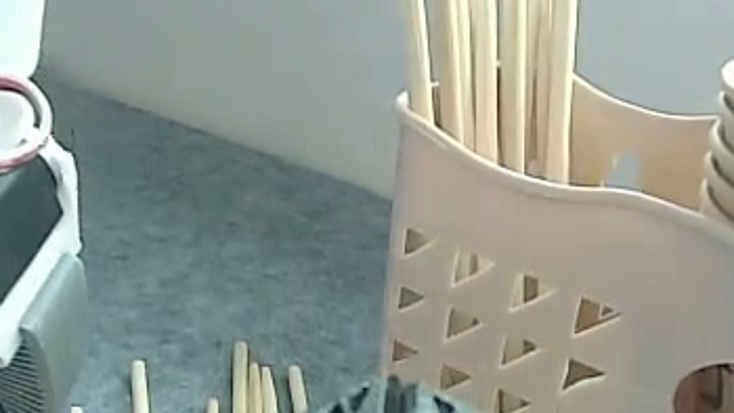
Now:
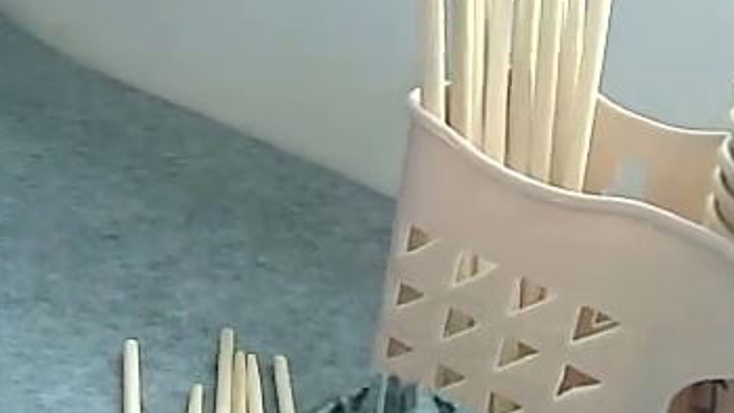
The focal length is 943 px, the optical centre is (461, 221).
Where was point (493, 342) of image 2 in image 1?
[496, 340]
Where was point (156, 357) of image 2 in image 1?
[170, 374]
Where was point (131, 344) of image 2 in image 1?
[137, 363]
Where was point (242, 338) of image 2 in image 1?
[255, 351]
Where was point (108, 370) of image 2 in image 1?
[122, 389]
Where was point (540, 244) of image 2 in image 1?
[536, 239]
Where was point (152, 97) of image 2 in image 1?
[155, 116]
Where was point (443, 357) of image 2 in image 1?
[448, 358]
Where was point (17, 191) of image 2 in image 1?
hidden
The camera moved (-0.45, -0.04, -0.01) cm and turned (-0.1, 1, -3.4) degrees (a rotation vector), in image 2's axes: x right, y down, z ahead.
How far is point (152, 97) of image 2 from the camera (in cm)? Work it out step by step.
Match in image 1: (155, 116)
Lens distortion: small
With the camera's turn undone = (155, 116) rotated by (0.1, -1, 3.4) degrees = (144, 95)
Disparity in x = 144 − 152 = -8 px, too small to triangulate
Depth ≈ 61.0 cm
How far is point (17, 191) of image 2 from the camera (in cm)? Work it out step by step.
Match in image 1: hidden, so can't triangulate
Depth ≈ 46.3 cm
